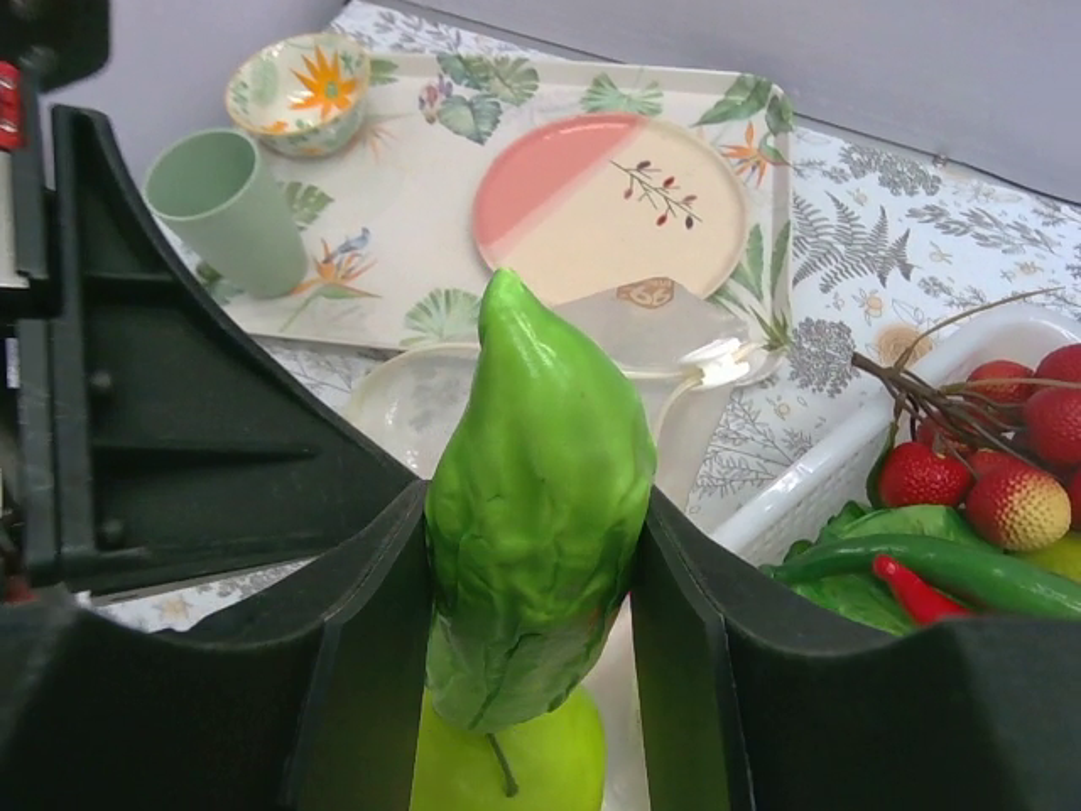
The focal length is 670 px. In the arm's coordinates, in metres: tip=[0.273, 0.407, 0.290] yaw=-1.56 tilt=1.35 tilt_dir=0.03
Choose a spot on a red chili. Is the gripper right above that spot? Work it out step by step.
Red chili: at (924, 604)
Where the gripper would land: (535, 498)
Error right in the image ≈ 0.147 m
Error up in the image ≈ 0.004 m
Image right, in the arm's axes = (cos(yaw), sin(yaw)) = (cos(-1.56), sin(-1.56)) = (0.011, -1.000)
Image up, in the arm's axes = (-sin(yaw), cos(yaw)) = (1.000, 0.011)
Move = error right × image right + error up × image up = 0.147 × (0.011, -1.000) + 0.004 × (1.000, 0.011) = (0.006, -0.147) m
Target = tip + move = (0.273, 0.407) + (0.006, -0.147) = (0.279, 0.260) m
Length of the move = √(0.006² + (-0.147)²) = 0.147 m
Lined up (within 0.02 m)? 0.147 ≥ 0.02, so no
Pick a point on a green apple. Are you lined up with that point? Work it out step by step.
Green apple: at (553, 752)
Where the gripper would land: (535, 498)
Error right in the image ≈ -0.003 m
Error up in the image ≈ -0.051 m
Image right, in the arm's axes = (cos(yaw), sin(yaw)) = (cos(-1.56), sin(-1.56)) = (0.011, -1.000)
Image up, in the arm's axes = (-sin(yaw), cos(yaw)) = (1.000, 0.011)
Move = error right × image right + error up × image up = -0.003 × (0.011, -1.000) + (-0.051) × (1.000, 0.011) = (-0.051, 0.002) m
Target = tip + move = (0.273, 0.407) + (-0.051, 0.002) = (0.222, 0.409) m
Length of the move = √((-0.051)² + 0.002²) = 0.051 m
Lined up (within 0.02 m)? 0.051 ≥ 0.02, so no
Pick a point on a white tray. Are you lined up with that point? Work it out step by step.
White tray: at (789, 511)
Where the gripper would land: (535, 498)
Error right in the image ≈ 0.107 m
Error up in the image ≈ 0.054 m
Image right, in the arm's axes = (cos(yaw), sin(yaw)) = (cos(-1.56), sin(-1.56)) = (0.011, -1.000)
Image up, in the arm's axes = (-sin(yaw), cos(yaw)) = (1.000, 0.011)
Move = error right × image right + error up × image up = 0.107 × (0.011, -1.000) + 0.054 × (1.000, 0.011) = (0.055, -0.106) m
Target = tip + move = (0.273, 0.407) + (0.055, -0.106) = (0.328, 0.301) m
Length of the move = √(0.055² + (-0.106)²) = 0.119 m
Lined up (within 0.02 m)? 0.119 ≥ 0.02, so no
